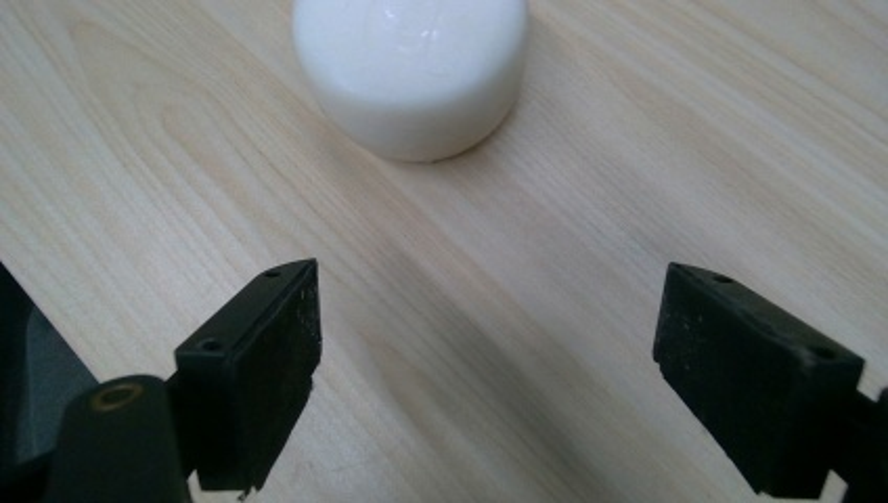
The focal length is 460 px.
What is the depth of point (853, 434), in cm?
6.1
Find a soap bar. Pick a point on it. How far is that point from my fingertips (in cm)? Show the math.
Where the fingertips would meet: pixel (479, 277), depth ~ 11.2 cm
Soap bar: pixel (411, 66), depth ~ 11.2 cm
Ahead = object depth - fingertip depth = 11.2 - 11.2 = 0.0 cm
Right of the fingertips ~ -1.7 cm
Down from the fingertips ~ -5.2 cm
Distance = sqrt(ahead**2 + right**2 + down**2) = sqrt(0.0**2 + (-1.7)**2 + (-5.2)**2) = 5.5 cm
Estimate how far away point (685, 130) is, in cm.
14.5
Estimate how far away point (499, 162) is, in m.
0.15
